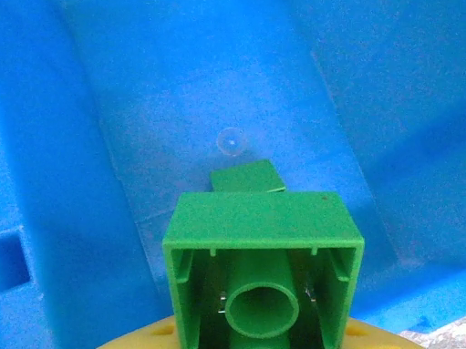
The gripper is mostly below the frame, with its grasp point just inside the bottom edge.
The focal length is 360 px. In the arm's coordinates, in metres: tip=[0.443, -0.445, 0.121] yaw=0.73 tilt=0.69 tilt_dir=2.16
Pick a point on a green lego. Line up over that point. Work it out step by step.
Green lego: pixel (264, 258)
Where the gripper would land: (256, 338)
Offset right in the picture ≈ -0.001 m
Offset up in the picture ≈ 0.018 m
Picture right, in the arm's axes = (cos(yaw), sin(yaw)) = (cos(0.73), sin(0.73)) = (0.745, 0.667)
Picture up, in the arm's axes = (-sin(yaw), cos(yaw)) = (-0.667, 0.745)
Move = offset right * picture right + offset up * picture up = -0.001 * (0.745, 0.667) + 0.018 * (-0.667, 0.745) = (-0.013, 0.013) m
New position = tip + move = (0.443, -0.445) + (-0.013, 0.013) = (0.430, -0.432) m
Length of the move = sqrt((-0.013)^2 + 0.013^2) = 0.018 m
Lined up before moving (within 0.02 m)? 0.018 < 0.02, so yes
